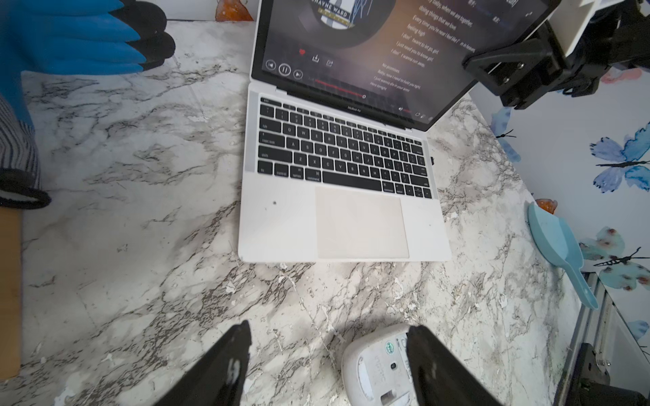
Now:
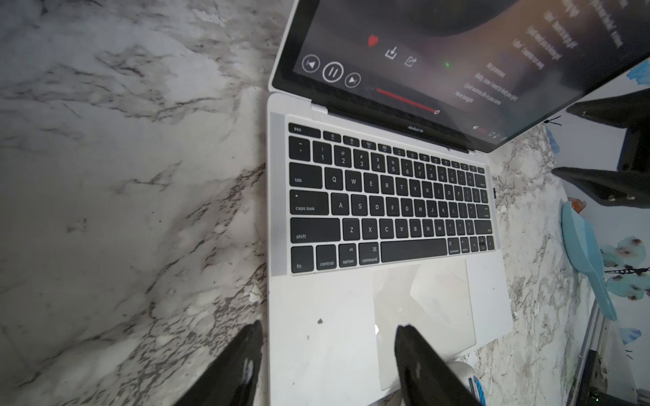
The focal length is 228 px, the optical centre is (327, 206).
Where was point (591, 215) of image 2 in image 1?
[565, 213]
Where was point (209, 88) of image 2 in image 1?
[197, 160]
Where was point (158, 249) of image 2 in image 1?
[167, 260]
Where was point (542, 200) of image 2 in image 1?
[501, 203]
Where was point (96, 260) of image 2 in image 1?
[132, 267]
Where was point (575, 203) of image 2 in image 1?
[547, 204]
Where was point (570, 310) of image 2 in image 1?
[550, 303]
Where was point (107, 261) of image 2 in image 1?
[138, 267]
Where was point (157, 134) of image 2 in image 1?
[166, 192]
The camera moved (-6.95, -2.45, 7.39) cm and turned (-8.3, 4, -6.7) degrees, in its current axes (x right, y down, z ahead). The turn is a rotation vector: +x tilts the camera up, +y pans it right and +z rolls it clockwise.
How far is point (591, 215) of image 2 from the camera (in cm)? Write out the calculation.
In image 1: (565, 213)
Lens distortion: small
Corrected for the turn = (565, 213) rotated by (8.3, -4, 6.7) degrees = (533, 206)
Shift in x = 533 - 591 = -58 px
Pixels from centre = 533 - 327 = 206 px
Depth = (focal length * move right - pixels from centre * move ahead) / shift = (228 * (-6.95) - 206 * 7.39) / (-58) = (-1584.6 - 1522.34) / (-58) = -3106.94 / (-58) = 53.6 cm
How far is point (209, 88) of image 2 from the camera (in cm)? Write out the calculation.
In image 1: (197, 160)
Lens distortion: small, but non-square pixels can throw off triangulation
Estimated depth: about 15.0 cm
